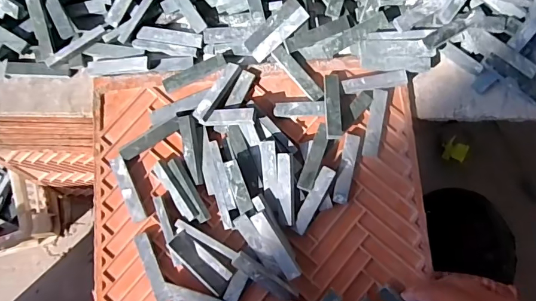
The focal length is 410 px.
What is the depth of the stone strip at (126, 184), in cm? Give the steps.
Opposite edges: (114, 158), (141, 221)
Physical size ≈ 6.2 cm
Size in pixels = √((141 - 114)² + (221 - 158)²) = 69 px
Distance = focal length × physical size / size in pixels = 410 × 6.2 / 69 = 36.8 cm
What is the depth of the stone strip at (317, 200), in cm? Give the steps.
Opposite edges: (331, 169), (297, 232)
Physical size ≈ 6.4 cm
Size in pixels = √((331 - 297)² + (232 - 169)²) = 72 px
Distance = focal length × physical size / size in pixels = 410 × 6.4 / 72 = 36.4 cm
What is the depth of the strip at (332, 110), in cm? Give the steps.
Opposite edges: (330, 74), (335, 139)
Physical size ≈ 5.9 cm
Size in pixels = √((335 - 330)² + (139 - 74)²) = 65 px
Distance = focal length × physical size / size in pixels = 410 × 5.9 / 65 = 37.2 cm
